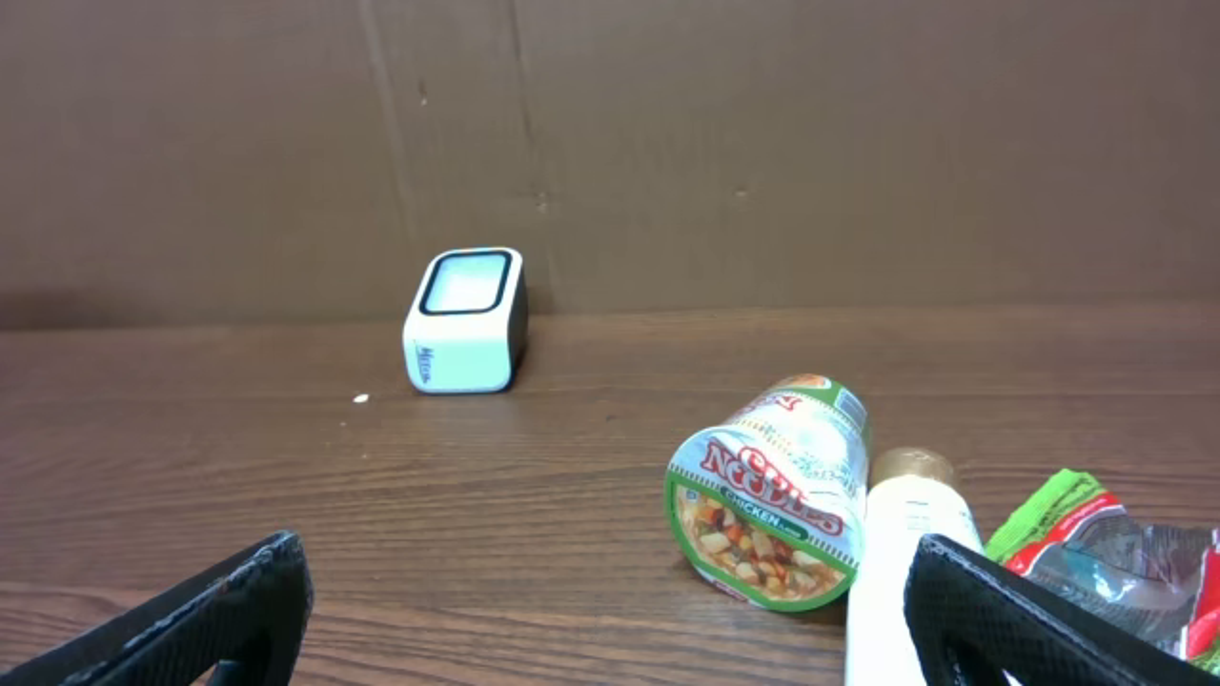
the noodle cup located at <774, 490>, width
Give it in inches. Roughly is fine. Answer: 4
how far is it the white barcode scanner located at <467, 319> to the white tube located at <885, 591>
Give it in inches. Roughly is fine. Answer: 14
